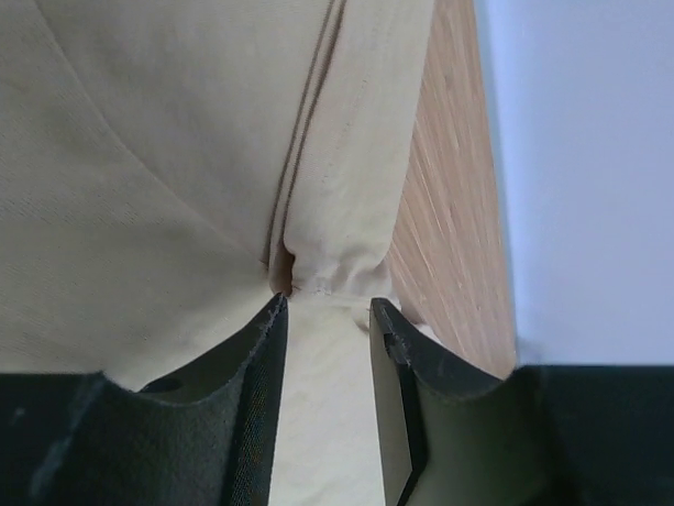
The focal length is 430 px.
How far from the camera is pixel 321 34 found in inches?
5.60

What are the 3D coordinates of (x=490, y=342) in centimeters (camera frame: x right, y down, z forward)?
(16.9, 9.9, 47.2)

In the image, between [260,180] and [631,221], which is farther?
[631,221]

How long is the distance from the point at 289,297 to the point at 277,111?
0.239 feet

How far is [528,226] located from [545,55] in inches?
7.31

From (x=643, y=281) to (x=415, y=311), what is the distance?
22.2 cm

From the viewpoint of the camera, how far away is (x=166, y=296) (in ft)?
0.436

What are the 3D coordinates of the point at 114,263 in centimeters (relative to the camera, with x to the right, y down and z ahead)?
(-6.0, 0.3, 11.7)

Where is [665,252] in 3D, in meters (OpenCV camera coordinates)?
(0.244, 0.000, 0.315)

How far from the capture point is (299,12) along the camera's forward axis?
0.133 m

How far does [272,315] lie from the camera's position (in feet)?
0.412

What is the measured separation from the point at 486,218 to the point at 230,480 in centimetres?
29.4

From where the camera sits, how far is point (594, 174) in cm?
29.4

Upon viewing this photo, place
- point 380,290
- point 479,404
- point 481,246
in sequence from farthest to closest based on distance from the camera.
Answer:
point 481,246 > point 380,290 > point 479,404

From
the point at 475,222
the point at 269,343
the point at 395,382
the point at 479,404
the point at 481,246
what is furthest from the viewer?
the point at 481,246

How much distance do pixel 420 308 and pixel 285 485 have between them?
13.4 cm

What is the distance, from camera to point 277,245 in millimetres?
161

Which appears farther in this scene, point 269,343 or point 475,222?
point 475,222

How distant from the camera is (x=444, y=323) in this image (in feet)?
1.103

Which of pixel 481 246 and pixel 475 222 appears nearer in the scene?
pixel 475 222

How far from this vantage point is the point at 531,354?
26.56 inches

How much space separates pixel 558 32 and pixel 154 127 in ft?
0.717

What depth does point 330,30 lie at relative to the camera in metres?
0.144
